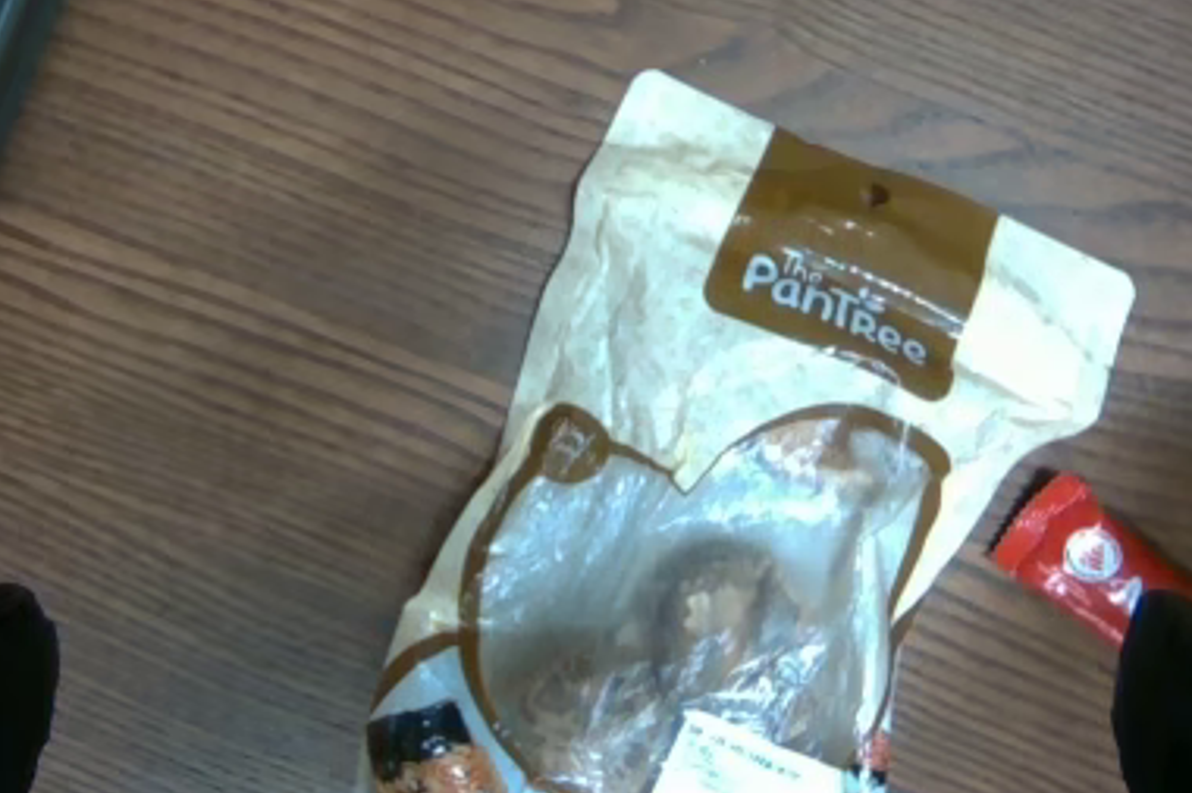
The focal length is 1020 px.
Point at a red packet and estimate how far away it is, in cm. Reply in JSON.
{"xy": [1068, 550], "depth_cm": 29.0}
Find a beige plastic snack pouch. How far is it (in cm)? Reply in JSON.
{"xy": [817, 340], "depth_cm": 26.8}
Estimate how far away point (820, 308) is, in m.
0.27
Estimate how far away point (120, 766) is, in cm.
28.0
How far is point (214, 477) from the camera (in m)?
0.29
